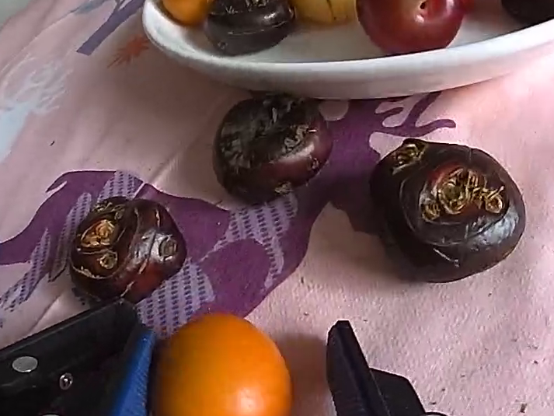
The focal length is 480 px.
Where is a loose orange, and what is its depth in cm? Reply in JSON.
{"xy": [224, 392], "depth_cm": 9.8}
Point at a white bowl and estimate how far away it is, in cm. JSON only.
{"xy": [396, 74], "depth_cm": 13.4}
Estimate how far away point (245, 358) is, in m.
0.10
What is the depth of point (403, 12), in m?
0.15
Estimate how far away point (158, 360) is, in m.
0.11
